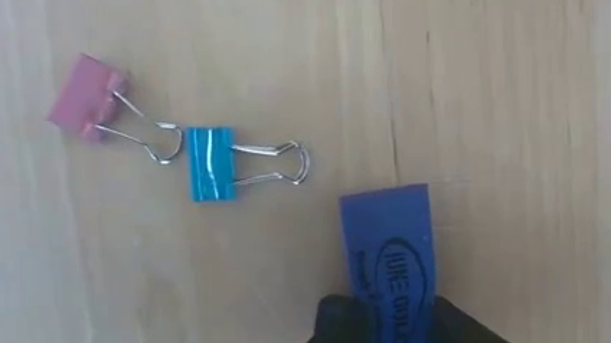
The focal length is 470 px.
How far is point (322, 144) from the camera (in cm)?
8.1
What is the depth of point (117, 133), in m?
0.080
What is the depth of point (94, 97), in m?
0.077
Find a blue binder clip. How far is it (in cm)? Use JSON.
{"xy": [212, 149], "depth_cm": 7.9}
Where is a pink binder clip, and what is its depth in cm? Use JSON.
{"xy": [84, 111], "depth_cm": 7.8}
